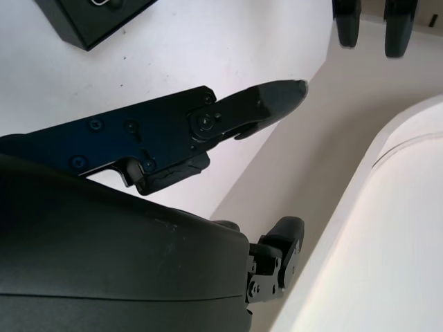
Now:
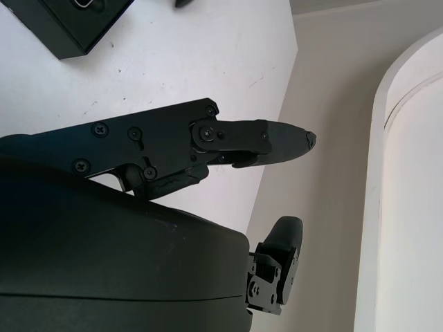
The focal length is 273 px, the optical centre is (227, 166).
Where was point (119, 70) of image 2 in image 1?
[124, 57]
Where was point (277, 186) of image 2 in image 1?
[257, 183]
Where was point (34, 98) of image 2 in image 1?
[28, 73]
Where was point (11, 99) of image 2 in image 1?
[4, 70]
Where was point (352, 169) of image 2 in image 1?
[330, 193]
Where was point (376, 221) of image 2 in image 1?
[329, 252]
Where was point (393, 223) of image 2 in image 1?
[346, 254]
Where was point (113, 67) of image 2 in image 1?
[120, 53]
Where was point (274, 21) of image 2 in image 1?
[307, 29]
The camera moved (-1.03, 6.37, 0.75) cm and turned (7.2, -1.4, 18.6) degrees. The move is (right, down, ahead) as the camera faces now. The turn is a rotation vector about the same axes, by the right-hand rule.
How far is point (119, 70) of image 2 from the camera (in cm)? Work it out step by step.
Match in image 1: (124, 57)
Lens distortion: small
With the camera's turn undone = (124, 57) rotated by (-7.2, 1.4, -18.6) degrees = (112, 131)
Shift in y = 131 - 70 = 61 px
Pixels from centre = 131 - 166 = -35 px
Depth = (focal length * move down - pixels from centre * move ahead) / shift = (273 * 6.37 - (-35) * 0.75) / 61 = (1739.01 - (-26.25)) / 61 = 1765.26 / 61 = 28.9 cm
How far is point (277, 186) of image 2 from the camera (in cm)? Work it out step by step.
Match in image 1: (257, 183)
Lens distortion: small
With the camera's turn undone = (257, 183) rotated by (-7.2, 1.4, -18.6) degrees = (274, 206)
Shift in y = 206 - 186 = 20 px
Pixels from centre = 206 - 166 = 40 px
Depth = (focal length * move down - pixels from centre * move ahead) / shift = (273 * 6.37 - 40 * 0.75) / 20 = (1739.01 - 30) / 20 = 1709.01 / 20 = 85.5 cm
